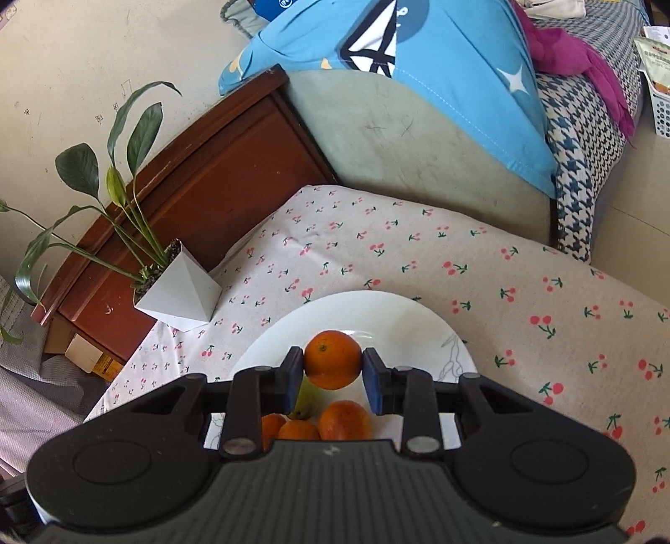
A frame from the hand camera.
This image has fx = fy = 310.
At what distance from the camera does the orange @ (332,359) appear?
about 12.9 centimeters
Determine the distance from the orange @ (332,359) to the spot at (97,318).
about 40.6 centimeters
Report the depth value at the spot at (480,210).
about 26.8 centimeters
Order the spot at (289,33) and the spot at (228,181) by distance to the camera: which is closest?
the spot at (289,33)
What's the distance to the spot at (257,291) from the camera position?
about 33.7 centimeters
Distance of the spot at (578,130) from the lens?
about 23.1 centimeters
